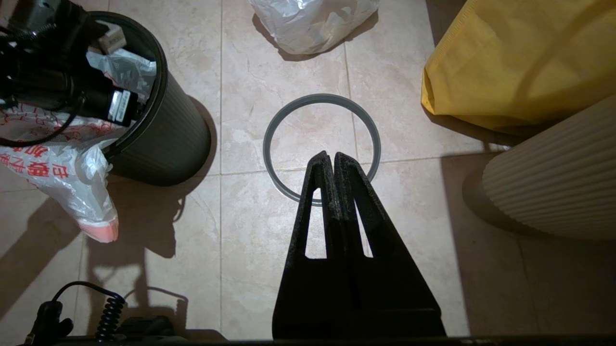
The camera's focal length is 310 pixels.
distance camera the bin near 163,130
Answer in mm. Roughly 499 millimeters from the viewpoint.
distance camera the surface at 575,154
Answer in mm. Roughly 355 millimeters from the viewpoint.
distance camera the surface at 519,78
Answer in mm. Roughly 484 millimeters from the viewpoint.
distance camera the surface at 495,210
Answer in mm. Roughly 569 millimeters from the viewpoint.
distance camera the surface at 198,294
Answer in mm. Roughly 628 millimeters from the viewpoint.
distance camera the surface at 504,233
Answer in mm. Roughly 629 millimeters from the viewpoint.
